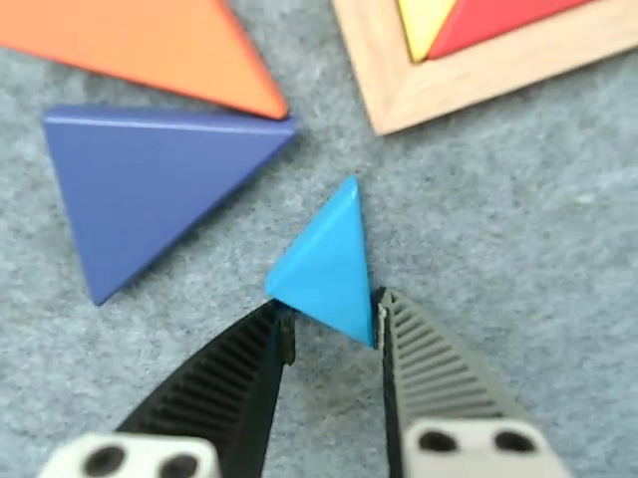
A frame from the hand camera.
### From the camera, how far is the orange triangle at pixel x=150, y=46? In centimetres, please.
7.7 centimetres

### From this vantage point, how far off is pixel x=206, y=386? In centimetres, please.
9.1 centimetres

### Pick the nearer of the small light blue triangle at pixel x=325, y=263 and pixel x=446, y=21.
pixel x=446, y=21

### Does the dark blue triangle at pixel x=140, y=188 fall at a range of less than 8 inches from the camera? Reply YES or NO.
YES

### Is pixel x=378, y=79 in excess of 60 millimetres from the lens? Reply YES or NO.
YES

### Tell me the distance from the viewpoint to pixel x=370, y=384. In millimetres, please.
137 millimetres

